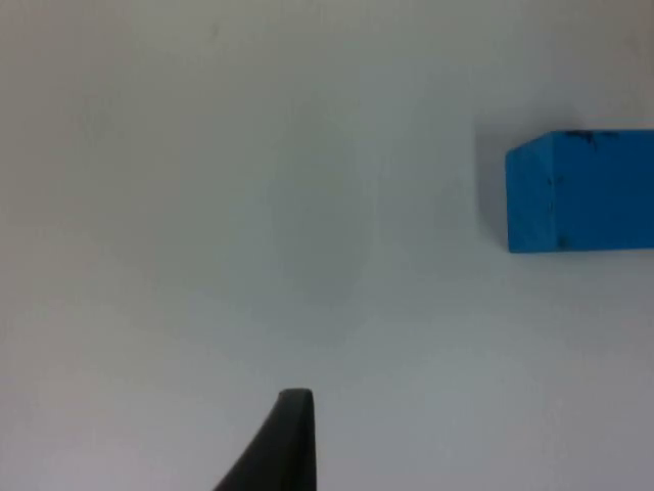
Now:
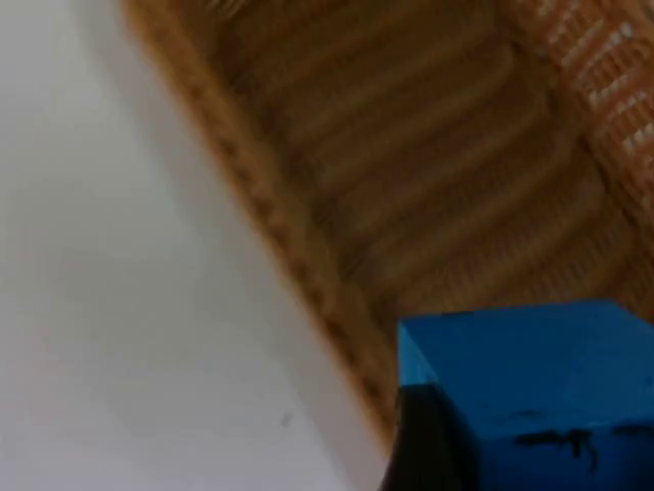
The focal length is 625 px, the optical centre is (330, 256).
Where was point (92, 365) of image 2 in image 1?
out of view
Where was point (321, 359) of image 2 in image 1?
out of view
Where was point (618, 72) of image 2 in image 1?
out of view
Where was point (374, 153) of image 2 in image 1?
out of view
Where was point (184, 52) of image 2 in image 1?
out of view
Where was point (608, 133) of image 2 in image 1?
out of view
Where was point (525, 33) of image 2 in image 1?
out of view
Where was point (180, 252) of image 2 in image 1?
out of view
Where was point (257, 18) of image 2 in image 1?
out of view
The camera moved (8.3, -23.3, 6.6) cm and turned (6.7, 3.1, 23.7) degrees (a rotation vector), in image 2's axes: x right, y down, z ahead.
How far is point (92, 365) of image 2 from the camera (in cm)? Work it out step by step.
Same point in image 1: out of view, so can't triangulate
Depth ~ 27.0 cm
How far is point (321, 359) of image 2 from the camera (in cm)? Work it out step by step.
Same point in image 1: out of view, so can't triangulate
Depth ~ 28.0 cm
